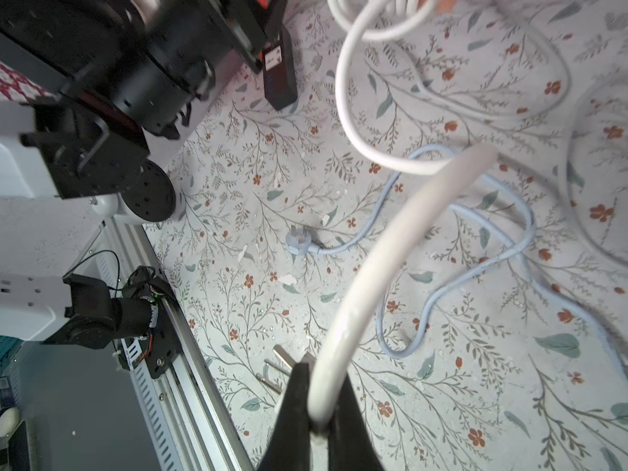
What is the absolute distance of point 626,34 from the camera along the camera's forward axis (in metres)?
0.273

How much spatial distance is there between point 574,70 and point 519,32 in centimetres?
8.3

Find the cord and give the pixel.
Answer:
(373, 260)

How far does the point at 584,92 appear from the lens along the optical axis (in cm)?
27.9

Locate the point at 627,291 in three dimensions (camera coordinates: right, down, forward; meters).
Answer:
(0.284, 0.047, 0.232)

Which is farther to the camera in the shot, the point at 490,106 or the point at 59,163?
the point at 490,106

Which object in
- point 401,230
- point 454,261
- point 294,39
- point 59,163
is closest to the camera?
point 401,230

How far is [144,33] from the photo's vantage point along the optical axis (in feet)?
0.674

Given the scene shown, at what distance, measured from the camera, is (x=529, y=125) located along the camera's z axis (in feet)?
0.970

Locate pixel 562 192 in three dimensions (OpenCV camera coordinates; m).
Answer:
(0.254, -0.041, 0.262)

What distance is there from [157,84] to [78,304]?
0.328 m

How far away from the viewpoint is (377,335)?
1.024 feet

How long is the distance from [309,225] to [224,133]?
0.285 meters

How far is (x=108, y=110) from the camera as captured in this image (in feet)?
0.716

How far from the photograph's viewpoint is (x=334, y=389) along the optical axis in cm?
6.8

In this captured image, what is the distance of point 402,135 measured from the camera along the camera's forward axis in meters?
0.362

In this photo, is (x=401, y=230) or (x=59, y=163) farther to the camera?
(x=59, y=163)

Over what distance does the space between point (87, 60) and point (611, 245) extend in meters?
0.465
